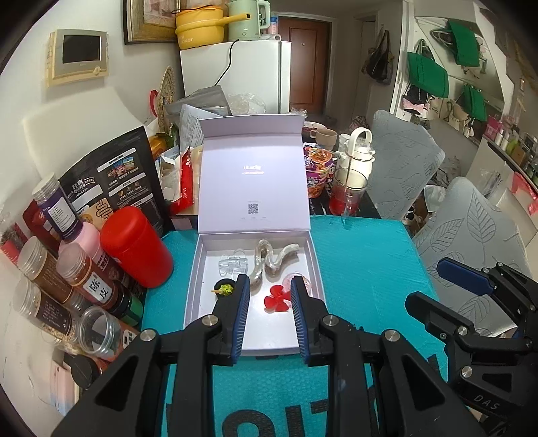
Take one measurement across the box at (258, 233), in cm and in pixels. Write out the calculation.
Real size ≈ 22.5 cm
Endpoints: (198, 229), (311, 238)
Size in the image = √((311 - 198)² + (238 - 229)²) = 113 px
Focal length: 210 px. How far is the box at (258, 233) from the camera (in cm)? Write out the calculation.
Distance from the camera = focal length · real size / size in the image = 210 · 22.5 / 113 = 41.8 cm
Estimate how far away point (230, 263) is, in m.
0.410
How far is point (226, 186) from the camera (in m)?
0.406
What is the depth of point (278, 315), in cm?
33.8
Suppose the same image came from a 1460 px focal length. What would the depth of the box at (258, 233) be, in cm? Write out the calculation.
Distance from the camera = focal length · real size / size in the image = 1460 · 22.5 / 113 = 290.7 cm
